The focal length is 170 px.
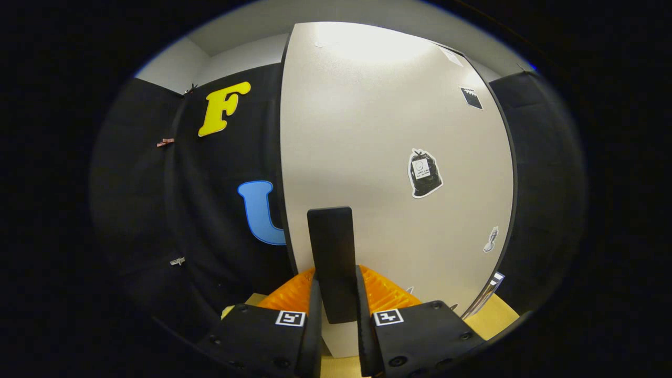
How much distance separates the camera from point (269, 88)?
584 mm

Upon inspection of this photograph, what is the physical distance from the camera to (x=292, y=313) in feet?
0.213

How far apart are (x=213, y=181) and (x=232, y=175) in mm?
107

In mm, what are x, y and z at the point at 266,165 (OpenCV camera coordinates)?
(-285, -134, 614)

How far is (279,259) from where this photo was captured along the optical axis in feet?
2.089

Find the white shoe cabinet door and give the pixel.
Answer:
(388, 157)

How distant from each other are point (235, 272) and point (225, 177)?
1.645ft

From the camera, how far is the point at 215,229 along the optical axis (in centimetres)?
60.1

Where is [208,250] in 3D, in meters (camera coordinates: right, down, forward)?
(-0.625, 0.295, 0.600)

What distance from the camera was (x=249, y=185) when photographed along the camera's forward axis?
605 mm

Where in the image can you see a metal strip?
(491,291)

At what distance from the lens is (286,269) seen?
0.640 metres

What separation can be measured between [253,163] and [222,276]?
652 mm

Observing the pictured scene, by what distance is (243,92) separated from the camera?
22.26 inches

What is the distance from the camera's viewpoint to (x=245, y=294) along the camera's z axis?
0.611 metres

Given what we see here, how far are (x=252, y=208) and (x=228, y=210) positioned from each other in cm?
12.4
